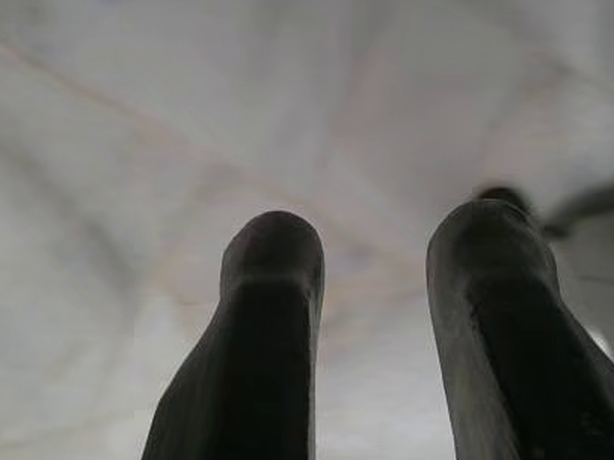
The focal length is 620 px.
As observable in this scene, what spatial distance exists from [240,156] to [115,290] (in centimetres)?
19.1

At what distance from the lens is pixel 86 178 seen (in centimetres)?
62.4

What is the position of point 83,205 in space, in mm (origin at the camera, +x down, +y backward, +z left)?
(-25, -629, 225)

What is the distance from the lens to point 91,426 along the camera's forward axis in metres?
0.669

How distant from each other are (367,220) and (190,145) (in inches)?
7.36

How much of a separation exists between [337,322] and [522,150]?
24.2cm

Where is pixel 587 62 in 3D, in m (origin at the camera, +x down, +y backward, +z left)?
(-0.152, -0.541, -0.254)

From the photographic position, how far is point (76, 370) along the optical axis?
0.660m

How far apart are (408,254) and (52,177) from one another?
0.364 metres

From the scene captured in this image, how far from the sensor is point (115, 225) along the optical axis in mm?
627

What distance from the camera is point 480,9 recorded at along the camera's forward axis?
54.8cm

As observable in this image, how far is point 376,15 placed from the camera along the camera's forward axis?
0.562 meters

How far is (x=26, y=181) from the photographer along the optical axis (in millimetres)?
634

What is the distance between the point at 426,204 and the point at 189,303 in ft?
0.845

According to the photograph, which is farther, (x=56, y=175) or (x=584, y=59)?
(x=56, y=175)

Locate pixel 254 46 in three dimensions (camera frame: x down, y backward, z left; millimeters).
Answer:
(-175, -582, 50)

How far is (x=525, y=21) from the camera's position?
1.785ft

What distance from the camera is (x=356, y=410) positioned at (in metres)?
0.619

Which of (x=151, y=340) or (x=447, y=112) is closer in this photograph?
(x=447, y=112)
